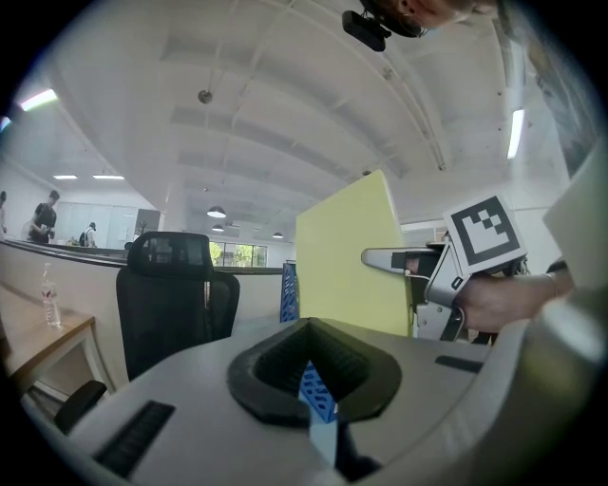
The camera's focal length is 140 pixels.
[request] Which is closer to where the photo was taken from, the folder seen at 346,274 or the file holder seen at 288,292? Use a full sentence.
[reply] Looking at the folder seen at 346,274 and the file holder seen at 288,292, the camera sits closer to the folder.
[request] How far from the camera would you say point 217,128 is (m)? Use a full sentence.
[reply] The estimated depth of point 217,128 from the camera is 2.27m.
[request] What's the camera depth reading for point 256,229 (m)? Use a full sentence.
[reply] Point 256,229 sits 6.37m from the camera.
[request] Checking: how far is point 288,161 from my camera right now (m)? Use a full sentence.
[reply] The camera is separated from point 288,161 by 3.52m.
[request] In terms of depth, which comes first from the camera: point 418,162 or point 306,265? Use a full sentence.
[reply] Of point 418,162 and point 306,265, the camera is closer to point 306,265.
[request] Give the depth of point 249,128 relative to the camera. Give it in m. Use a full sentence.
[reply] Relative to the camera, point 249,128 sits at a depth of 2.46m.
